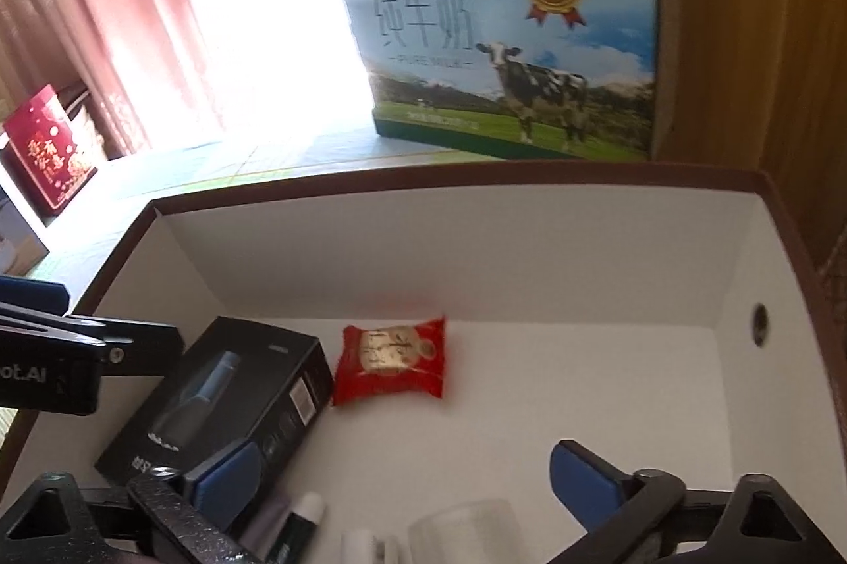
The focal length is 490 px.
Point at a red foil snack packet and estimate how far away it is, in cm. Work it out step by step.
Location: (386, 360)
Edges: (337, 365), (443, 357)
Span in pixels = √((443 - 337)² + (365 - 357)²) = 106 px
True span ≈ 6.3 cm
Depth = focal length · true span / span in pixels = 490 · 6.3 / 106 = 29.1 cm
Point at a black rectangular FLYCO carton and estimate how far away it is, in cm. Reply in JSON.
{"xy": [225, 422], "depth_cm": 23.4}
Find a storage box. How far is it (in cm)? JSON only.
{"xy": [506, 42], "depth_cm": 32.0}
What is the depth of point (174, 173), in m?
0.550
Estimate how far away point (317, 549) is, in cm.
23.7
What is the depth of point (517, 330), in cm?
29.4
